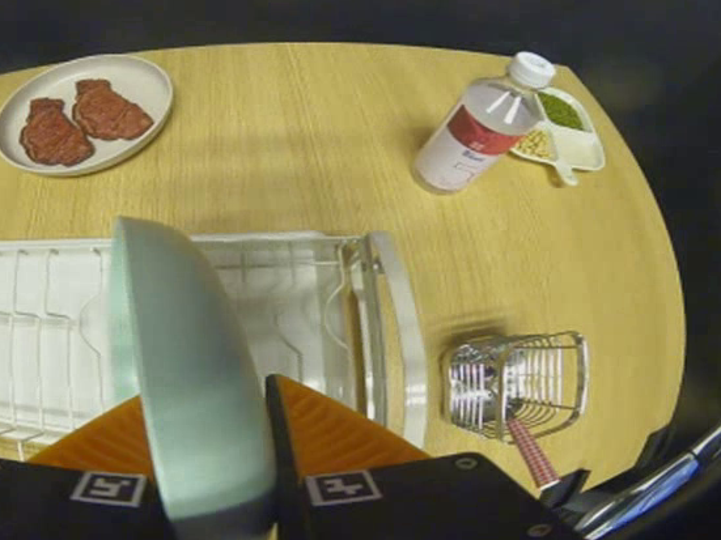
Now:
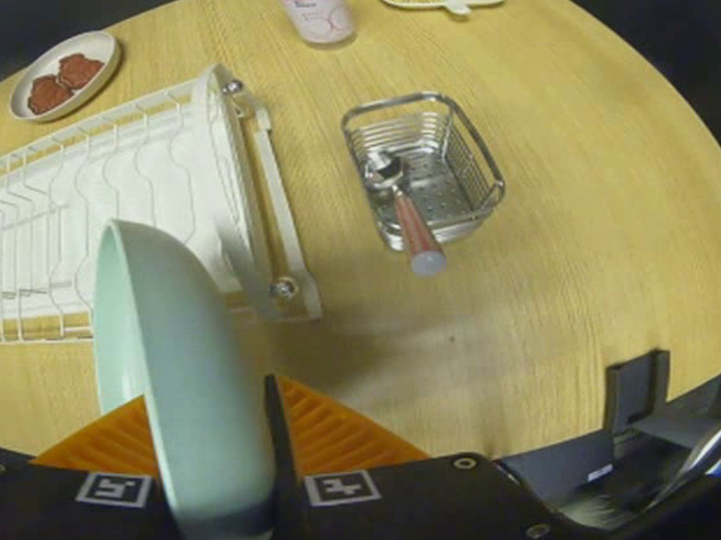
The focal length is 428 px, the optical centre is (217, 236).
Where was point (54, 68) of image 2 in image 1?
[66, 92]
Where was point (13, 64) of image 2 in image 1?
[2, 60]
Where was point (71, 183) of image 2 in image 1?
[85, 283]
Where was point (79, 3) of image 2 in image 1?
[106, 3]
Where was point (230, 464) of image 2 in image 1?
on the gripper
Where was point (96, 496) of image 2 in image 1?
on the gripper
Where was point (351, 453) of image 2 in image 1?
on the gripper
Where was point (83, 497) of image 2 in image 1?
on the gripper
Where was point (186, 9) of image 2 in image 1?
[261, 68]
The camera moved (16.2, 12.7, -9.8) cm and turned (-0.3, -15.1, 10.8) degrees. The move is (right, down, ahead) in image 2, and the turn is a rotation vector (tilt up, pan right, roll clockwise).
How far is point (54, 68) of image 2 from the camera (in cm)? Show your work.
In image 1: (66, 92)
Lens distortion: too large to triangulate
Depth by eye ≈ 58.1 cm
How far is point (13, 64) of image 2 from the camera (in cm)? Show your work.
In image 1: (2, 60)
Lens distortion: too large to triangulate
Depth by eye ≈ 75.7 cm
